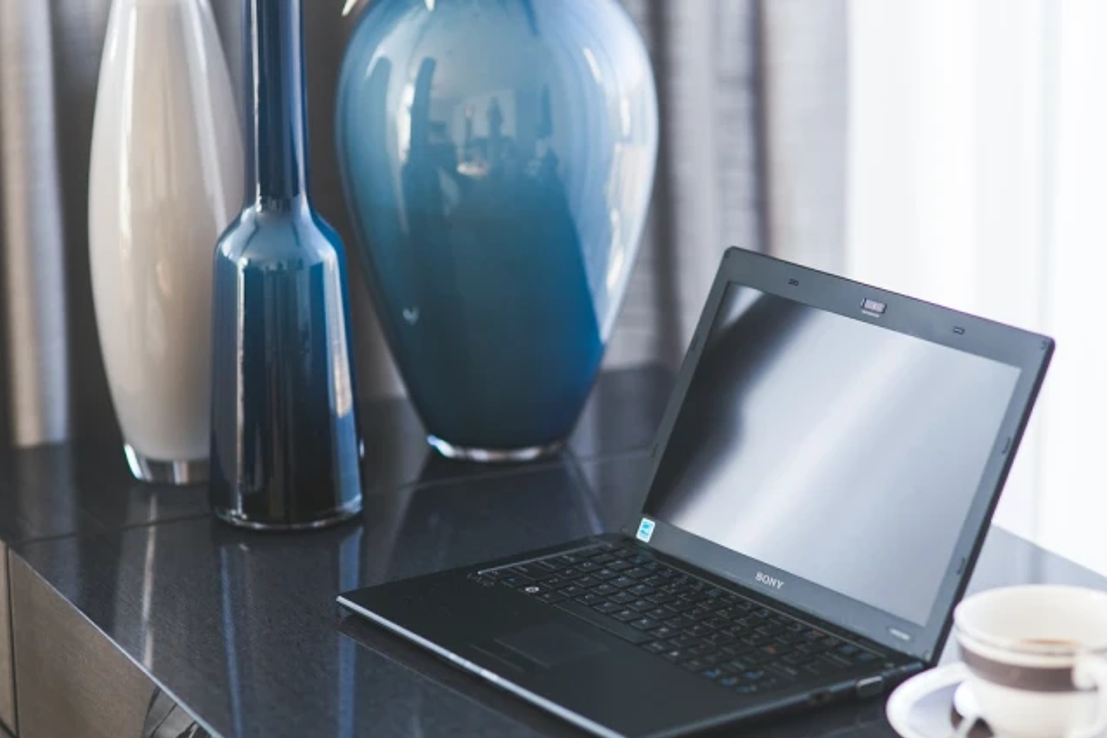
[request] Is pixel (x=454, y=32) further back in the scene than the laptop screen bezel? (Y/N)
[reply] Y.
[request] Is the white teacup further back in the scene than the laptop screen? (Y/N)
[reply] N.
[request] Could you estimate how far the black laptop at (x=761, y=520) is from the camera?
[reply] Depth: 1.47 metres.
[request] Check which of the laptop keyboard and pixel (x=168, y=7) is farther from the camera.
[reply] It would be pixel (x=168, y=7).
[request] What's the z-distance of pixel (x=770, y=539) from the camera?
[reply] It's roughly 1.46 metres from the lens.
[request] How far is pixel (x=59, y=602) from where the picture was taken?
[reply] 1.49 metres or so.
